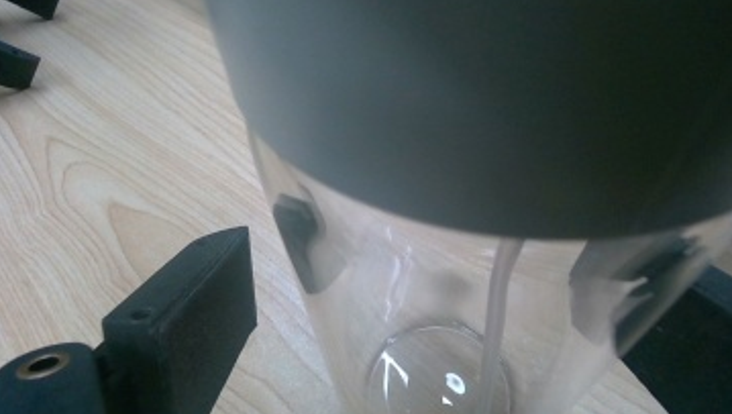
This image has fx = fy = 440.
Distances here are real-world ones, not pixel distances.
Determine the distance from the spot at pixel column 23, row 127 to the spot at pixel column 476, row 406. 274 mm
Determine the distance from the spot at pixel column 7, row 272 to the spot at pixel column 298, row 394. 135 mm
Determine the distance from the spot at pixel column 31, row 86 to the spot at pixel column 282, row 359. 251 mm
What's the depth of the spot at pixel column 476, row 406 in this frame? 123 mm
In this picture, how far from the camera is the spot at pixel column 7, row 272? 185 mm
